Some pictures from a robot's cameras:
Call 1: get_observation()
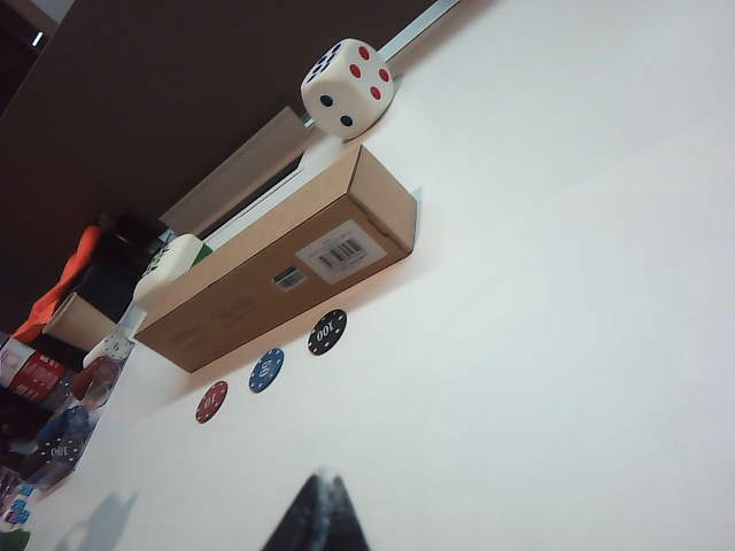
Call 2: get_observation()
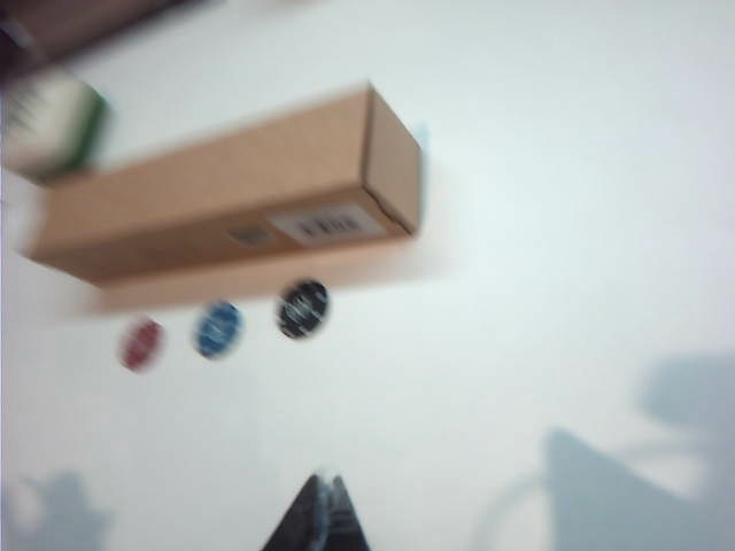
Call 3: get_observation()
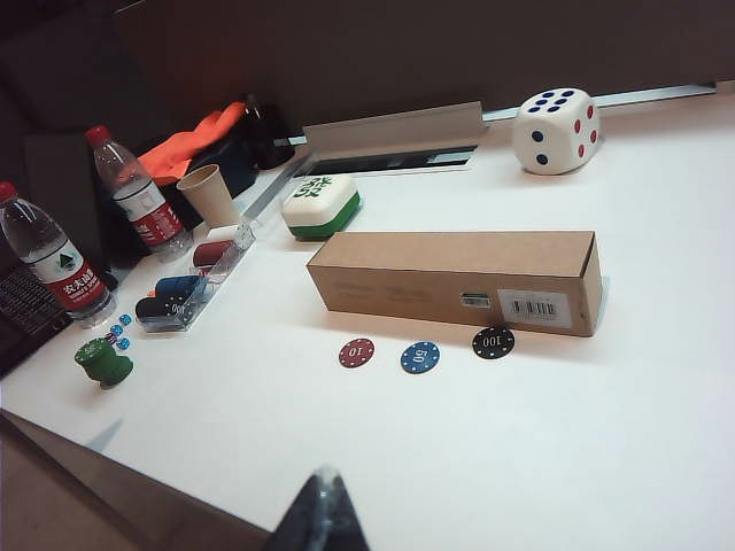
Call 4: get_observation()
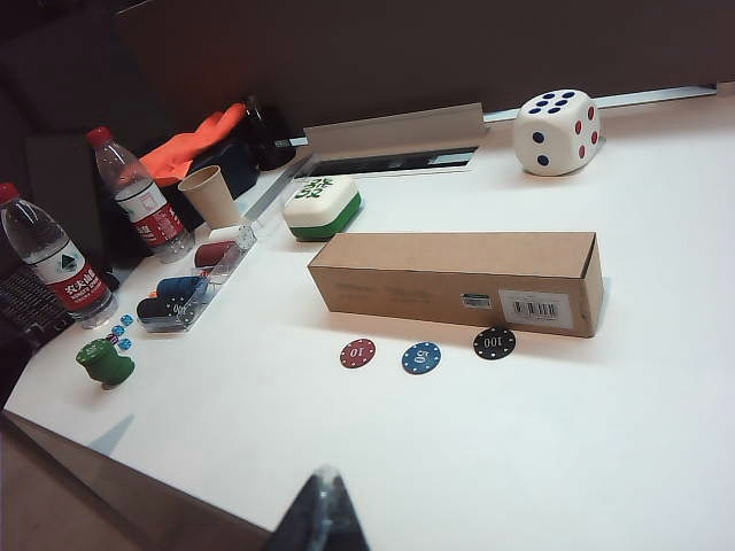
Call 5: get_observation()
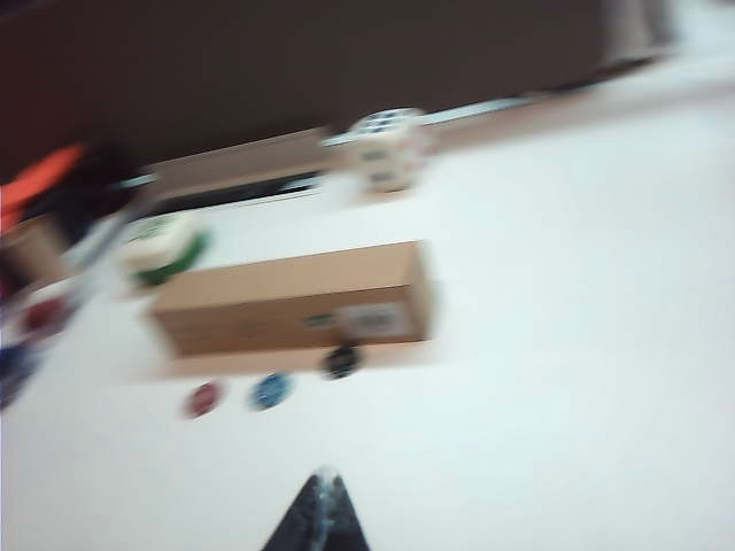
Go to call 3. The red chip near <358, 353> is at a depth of 53.6 centimetres.
